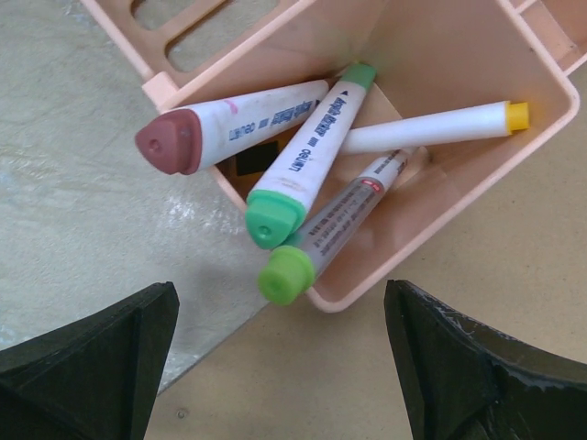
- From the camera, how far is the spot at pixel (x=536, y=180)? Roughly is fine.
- 185 millimeters
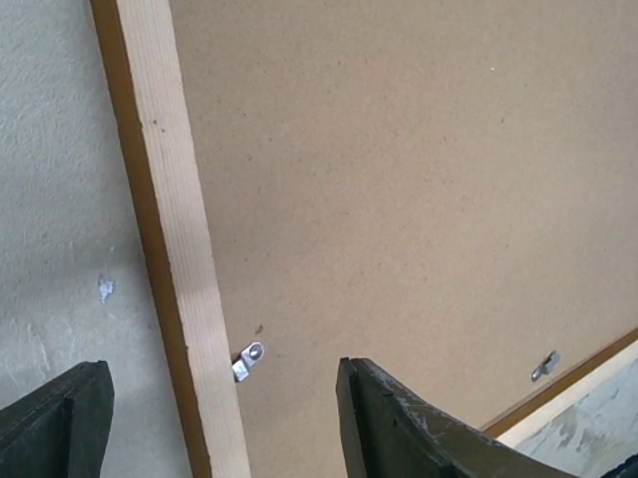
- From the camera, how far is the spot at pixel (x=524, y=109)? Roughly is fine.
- 273 millimeters
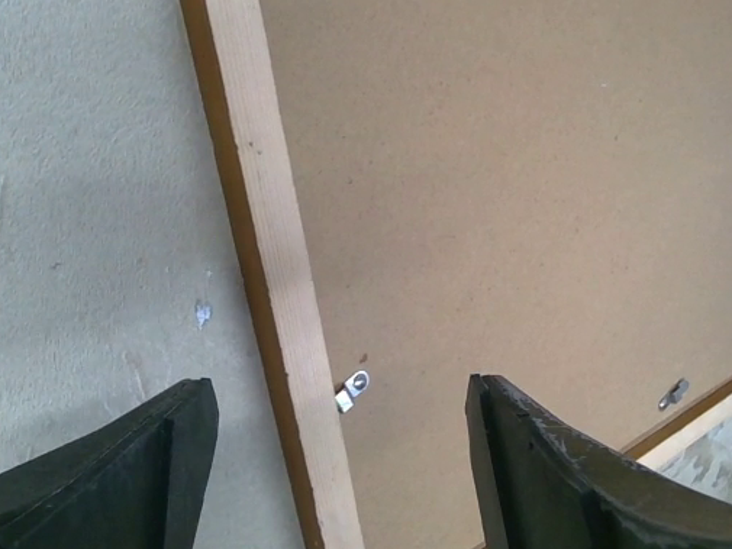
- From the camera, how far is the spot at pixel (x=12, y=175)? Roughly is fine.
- 158 millimeters
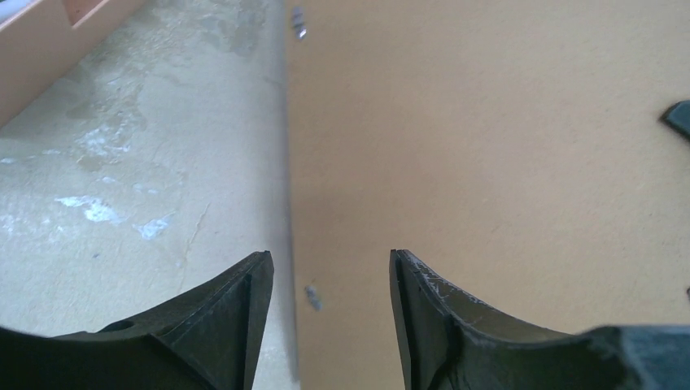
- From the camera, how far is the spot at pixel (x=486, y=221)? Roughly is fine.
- 225 millimeters
